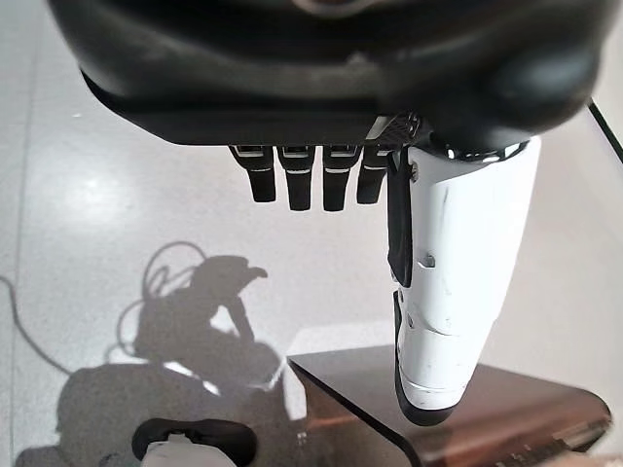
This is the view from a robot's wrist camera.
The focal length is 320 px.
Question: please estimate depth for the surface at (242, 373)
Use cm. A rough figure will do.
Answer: 55 cm

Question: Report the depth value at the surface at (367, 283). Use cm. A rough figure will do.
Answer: 70 cm

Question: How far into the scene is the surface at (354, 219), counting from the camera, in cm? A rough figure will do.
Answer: 74 cm

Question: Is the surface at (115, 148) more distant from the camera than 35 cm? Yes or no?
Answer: yes

